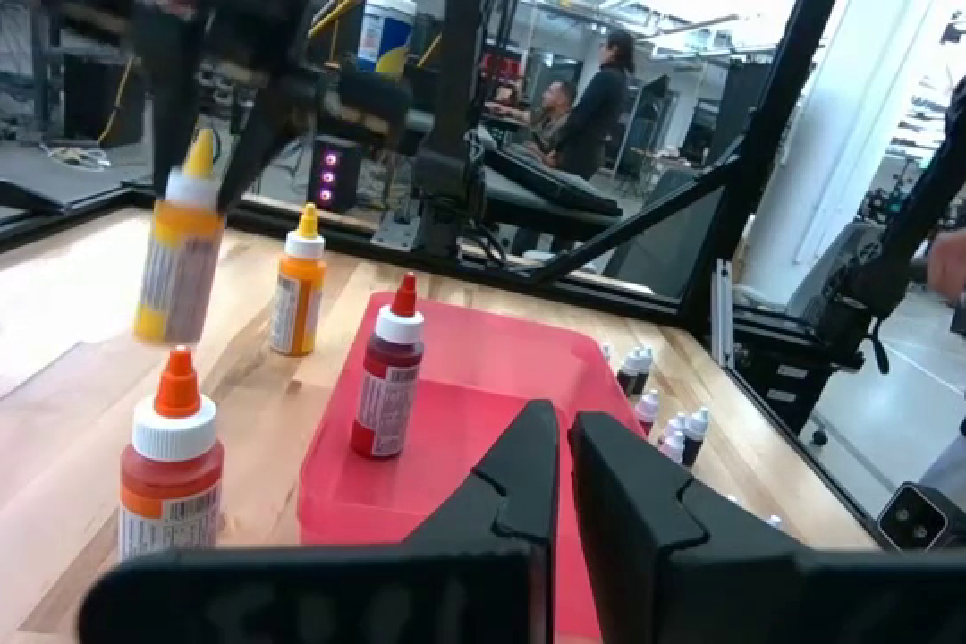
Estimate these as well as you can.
> In a left-to-right scan of the image, is the orange bottle at pixel 174,455 met after or before the midpoint?
before
> If a level laser beam moves upward across the image from its bottom, which of the yellow bottle at pixel 185,240 or the orange bottle at pixel 174,455 does it cross first?
the orange bottle
> If the dark red bottle at pixel 392,360 were moved farther out on its current side of the gripper, which way would it go in the image, left or right?
left
> Treating the image as a 2D array with row 0 at the bottom, is the yellow-orange bottle at pixel 301,262 in a higher-numbered row than the dark red bottle at pixel 392,360?
yes
> Which edge should a side-to-side scan start from, right or left, if the yellow bottle at pixel 185,240 is meant to come after the dark red bottle at pixel 392,360?
right
> In a NumPy image array indexed as img[row, col] with row 0 at the top, is the row index of the orange bottle at pixel 174,455 smaller than that of the yellow-orange bottle at pixel 301,262?
no
